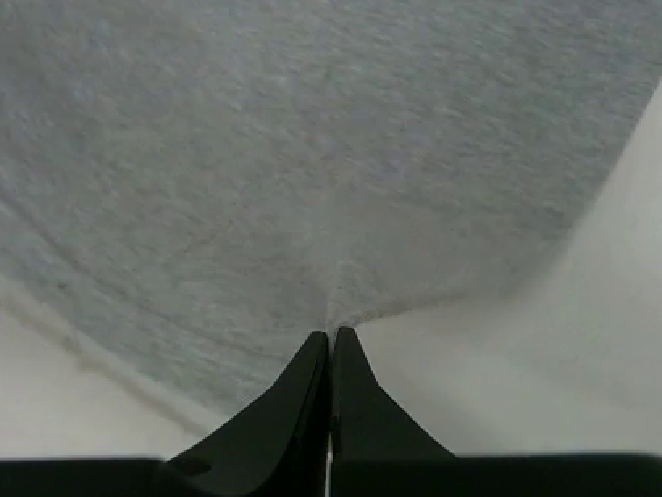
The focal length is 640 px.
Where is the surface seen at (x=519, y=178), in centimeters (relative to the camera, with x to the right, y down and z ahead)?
(7.1, -2.6, 23.7)

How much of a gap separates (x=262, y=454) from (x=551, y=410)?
172 millimetres

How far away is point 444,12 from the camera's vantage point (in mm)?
259

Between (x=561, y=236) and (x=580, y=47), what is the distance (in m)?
0.070

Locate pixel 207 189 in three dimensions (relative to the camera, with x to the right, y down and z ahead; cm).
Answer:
(-5.9, -2.8, 30.9)

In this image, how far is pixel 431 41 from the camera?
0.853 feet

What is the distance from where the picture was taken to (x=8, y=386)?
384mm

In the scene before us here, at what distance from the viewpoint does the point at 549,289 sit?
0.747 feet

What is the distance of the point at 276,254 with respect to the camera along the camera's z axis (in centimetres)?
28.6

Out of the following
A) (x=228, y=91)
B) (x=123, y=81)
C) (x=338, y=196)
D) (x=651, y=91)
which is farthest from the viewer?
(x=123, y=81)

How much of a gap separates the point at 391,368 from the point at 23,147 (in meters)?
0.258

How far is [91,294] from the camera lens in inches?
13.31

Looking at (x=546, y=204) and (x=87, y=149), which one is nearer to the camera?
(x=546, y=204)

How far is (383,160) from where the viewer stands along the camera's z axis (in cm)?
26.4

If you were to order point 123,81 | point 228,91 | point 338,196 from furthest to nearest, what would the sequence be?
point 123,81, point 228,91, point 338,196

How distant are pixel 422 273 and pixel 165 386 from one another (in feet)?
0.487

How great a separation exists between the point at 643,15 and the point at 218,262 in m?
0.202

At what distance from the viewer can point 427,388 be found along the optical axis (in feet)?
0.819

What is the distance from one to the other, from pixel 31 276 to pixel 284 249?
170 mm

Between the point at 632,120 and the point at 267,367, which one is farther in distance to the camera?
the point at 267,367

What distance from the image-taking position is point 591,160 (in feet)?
0.735

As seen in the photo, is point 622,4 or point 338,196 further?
point 338,196

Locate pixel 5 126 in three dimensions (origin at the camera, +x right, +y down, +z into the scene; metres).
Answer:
(-0.193, -0.072, 0.382)
